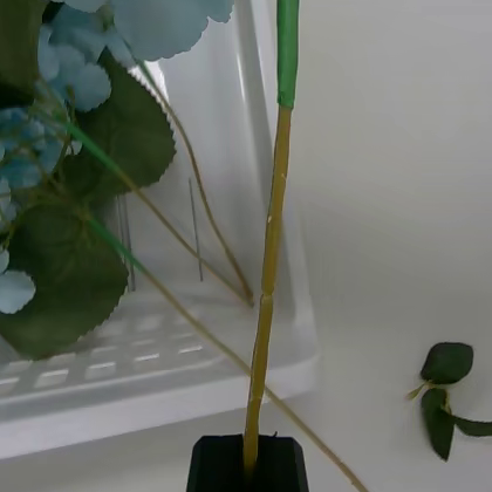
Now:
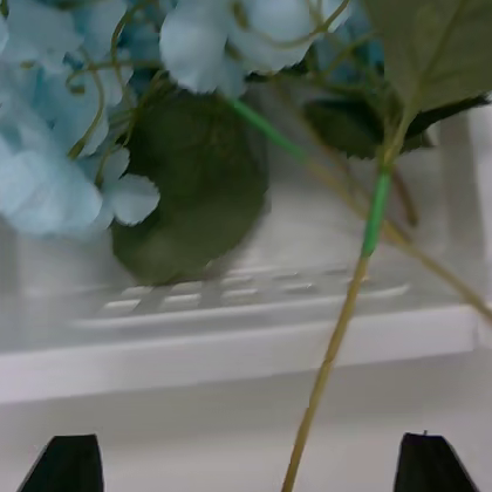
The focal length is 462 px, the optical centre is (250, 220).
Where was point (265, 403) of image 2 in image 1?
[133, 446]
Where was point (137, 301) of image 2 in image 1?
[17, 379]
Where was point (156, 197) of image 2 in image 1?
[32, 289]
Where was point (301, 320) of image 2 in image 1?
[136, 394]
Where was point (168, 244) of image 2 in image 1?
[45, 324]
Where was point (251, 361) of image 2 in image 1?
[97, 428]
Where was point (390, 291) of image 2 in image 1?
[210, 361]
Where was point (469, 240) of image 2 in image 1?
[287, 307]
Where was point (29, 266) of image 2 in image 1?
out of view
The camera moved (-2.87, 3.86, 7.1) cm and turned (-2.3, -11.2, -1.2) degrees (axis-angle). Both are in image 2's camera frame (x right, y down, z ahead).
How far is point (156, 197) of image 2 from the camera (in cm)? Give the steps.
In image 1: (32, 289)
Lens distortion: small
Without the rotation = (32, 289) rotated by (2.3, 11.2, 1.2) degrees = (134, 263)
Shift in y = 263 - 197 = 66 px
Pixels from centre = 263 - 220 = 43 px
Depth = (focal length * move down - pixels from centre * move ahead) / shift = (462 * 3.86 - 43 * 7.1) / 66 = (1783.32 - 305.3) / 66 = 1478.02 / 66 = 22.4 cm
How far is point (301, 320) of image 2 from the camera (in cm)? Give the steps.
In image 1: (136, 394)
Lens distortion: small
Without the rotation = (136, 394) rotated by (2.3, 11.2, 1.2) degrees = (226, 367)
Shift in x = 226 - 301 = -75 px
Pixels from centre = 226 - 250 = -24 px
Depth = (focal length * move right - pixels from centre * move ahead) / shift = (462 * (-2.87) - (-24) * 7.1) / (-75) = (-1325.94 - (-170.4)) / (-75) = -1155.54 / (-75) = 15.4 cm
